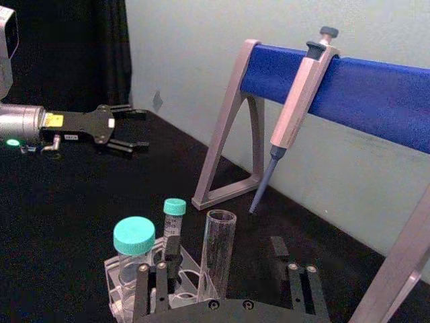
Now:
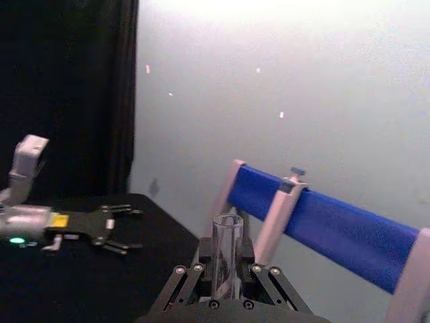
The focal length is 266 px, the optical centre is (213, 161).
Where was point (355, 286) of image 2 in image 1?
[380, 173]
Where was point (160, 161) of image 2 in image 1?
[160, 69]
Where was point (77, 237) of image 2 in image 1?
[77, 137]
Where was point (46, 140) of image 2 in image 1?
[9, 11]
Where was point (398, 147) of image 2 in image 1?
out of view
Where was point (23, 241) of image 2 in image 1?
[20, 143]
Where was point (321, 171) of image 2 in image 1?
[351, 47]
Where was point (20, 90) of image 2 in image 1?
out of view
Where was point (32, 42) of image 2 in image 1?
out of view
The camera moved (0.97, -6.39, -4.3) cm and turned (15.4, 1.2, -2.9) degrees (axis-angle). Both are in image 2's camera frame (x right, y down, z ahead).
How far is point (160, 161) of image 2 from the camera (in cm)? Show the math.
In image 1: (160, 69)
Lens distortion: small
Corrected for the turn = (160, 69) rotated by (-15.4, -1.2, 2.9) degrees = (160, 141)
Parallax in y = 141 - 161 = -20 px
Pixels from centre = 141 - 161 = -20 px
Depth = (focal length * move down - pixels from centre * move ahead) / parallax = (266 * (-6.39) - (-20) * (-4.3)) / (-20) = (-1699.74 - 86) / (-20) = -1785.74 / (-20) = 89.3 cm
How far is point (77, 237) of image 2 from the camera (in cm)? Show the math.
In image 1: (77, 137)
Lens distortion: small
Corrected for the turn = (77, 137) rotated by (-15.4, -1.2, 2.9) degrees = (68, 202)
Parallax in y = 202 - 237 = -35 px
Pixels from centre = 202 - 161 = 41 px
Depth = (focal length * move down - pixels from centre * move ahead) / parallax = (266 * (-6.39) - 41 * (-4.3)) / (-35) = (-1699.74 - (-176.3)) / (-35) = -1523.44 / (-35) = 43.5 cm
